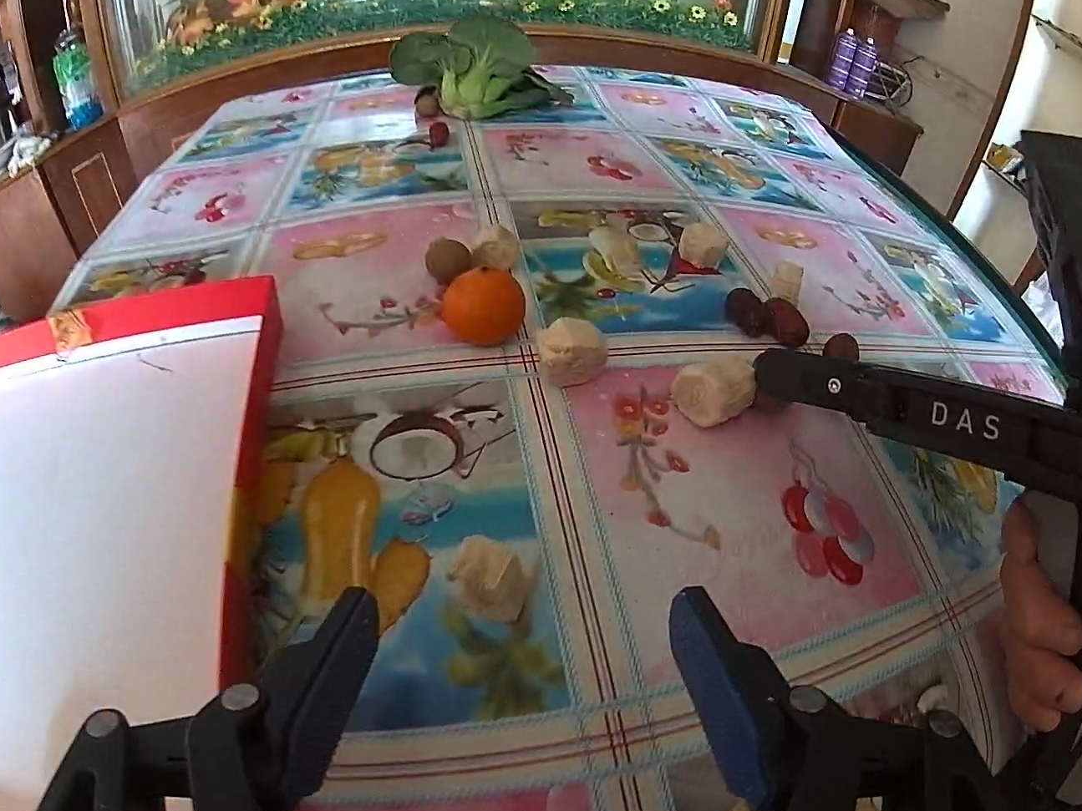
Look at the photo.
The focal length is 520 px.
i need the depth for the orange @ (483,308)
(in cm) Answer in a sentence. The z-distance from the camera to the orange @ (483,308) is 19.6 cm.
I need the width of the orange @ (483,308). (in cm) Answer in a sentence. The span of the orange @ (483,308) from edge to edge is 3.4 cm.
